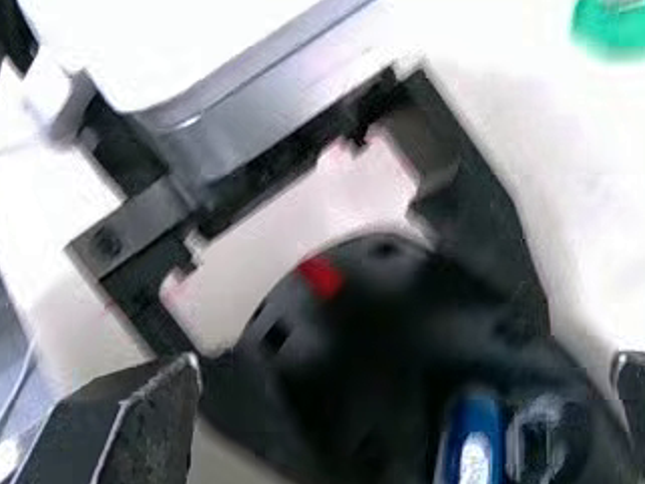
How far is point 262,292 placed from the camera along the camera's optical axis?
0.23 metres

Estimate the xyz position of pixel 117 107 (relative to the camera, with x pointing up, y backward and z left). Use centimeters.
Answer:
(1.7, -10.2, 2.6)

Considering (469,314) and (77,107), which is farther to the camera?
(469,314)

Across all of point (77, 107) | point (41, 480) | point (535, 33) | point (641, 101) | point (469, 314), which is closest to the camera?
point (41, 480)

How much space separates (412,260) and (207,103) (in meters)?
0.09

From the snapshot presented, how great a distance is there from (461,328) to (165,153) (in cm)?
8.2

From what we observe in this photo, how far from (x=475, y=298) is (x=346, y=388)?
0.115 feet

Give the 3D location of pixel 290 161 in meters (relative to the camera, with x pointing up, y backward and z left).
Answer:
(0.017, -0.168, 0.007)

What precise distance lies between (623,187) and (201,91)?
14.9 centimetres

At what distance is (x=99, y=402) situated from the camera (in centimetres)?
7.5

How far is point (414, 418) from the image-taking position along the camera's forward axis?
0.525ft

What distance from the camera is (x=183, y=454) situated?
96 millimetres

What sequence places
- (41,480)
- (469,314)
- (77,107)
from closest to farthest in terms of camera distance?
(41,480), (77,107), (469,314)

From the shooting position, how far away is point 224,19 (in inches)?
4.10

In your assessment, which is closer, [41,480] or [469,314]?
[41,480]

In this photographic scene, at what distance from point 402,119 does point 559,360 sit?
2.56 inches

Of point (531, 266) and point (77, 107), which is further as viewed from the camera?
point (531, 266)

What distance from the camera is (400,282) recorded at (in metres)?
0.18

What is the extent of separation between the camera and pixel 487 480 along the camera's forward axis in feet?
0.46

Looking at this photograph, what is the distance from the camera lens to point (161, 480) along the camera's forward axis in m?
0.08

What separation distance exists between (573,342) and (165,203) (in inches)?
4.00

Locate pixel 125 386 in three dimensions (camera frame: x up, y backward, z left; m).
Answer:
(-0.015, -0.083, 0.021)

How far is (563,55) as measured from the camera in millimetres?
262
